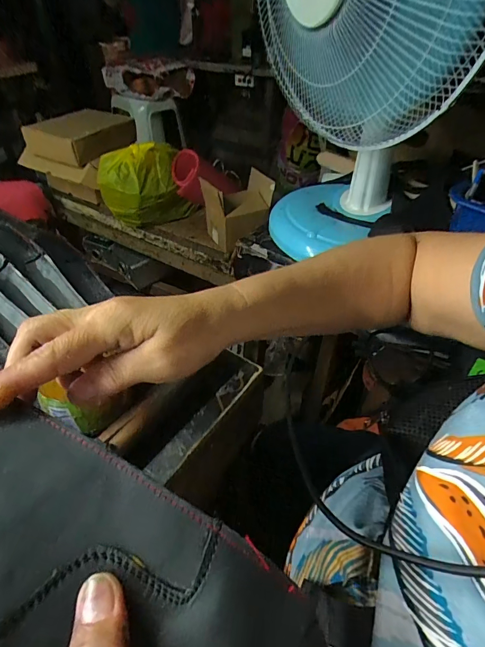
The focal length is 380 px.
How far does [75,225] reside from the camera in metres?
1.38

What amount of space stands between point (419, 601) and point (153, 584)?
157mm

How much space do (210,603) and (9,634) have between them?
72 mm

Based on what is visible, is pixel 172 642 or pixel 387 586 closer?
pixel 172 642

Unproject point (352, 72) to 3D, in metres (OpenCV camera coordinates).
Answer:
(0.132, -0.301, 0.457)

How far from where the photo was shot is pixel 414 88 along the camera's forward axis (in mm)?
449

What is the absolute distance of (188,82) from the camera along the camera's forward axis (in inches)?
82.15

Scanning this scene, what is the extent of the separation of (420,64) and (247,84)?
192.5cm

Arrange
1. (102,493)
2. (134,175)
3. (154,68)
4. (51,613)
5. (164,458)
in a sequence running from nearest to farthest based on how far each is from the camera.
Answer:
1. (51,613)
2. (102,493)
3. (164,458)
4. (134,175)
5. (154,68)

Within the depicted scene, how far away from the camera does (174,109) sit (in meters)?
2.15

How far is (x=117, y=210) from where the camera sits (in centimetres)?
112.4

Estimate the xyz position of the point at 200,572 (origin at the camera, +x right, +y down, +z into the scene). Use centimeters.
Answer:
(-1.8, 10.4, 15.9)

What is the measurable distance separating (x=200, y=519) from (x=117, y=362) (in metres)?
0.09

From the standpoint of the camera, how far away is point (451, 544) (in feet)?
0.70

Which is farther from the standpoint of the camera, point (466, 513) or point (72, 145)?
point (72, 145)

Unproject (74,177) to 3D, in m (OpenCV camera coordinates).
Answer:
(-0.509, -0.443, 1.160)

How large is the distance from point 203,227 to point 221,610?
41.96 inches

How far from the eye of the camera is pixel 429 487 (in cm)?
23.8

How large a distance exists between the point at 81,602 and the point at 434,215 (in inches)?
31.30

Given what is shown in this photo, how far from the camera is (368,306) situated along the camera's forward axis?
31.8cm

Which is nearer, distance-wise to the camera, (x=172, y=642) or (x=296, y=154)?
(x=172, y=642)

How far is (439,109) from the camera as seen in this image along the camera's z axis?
17.69 inches

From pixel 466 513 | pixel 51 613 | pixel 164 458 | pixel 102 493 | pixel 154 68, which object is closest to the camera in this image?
pixel 51 613
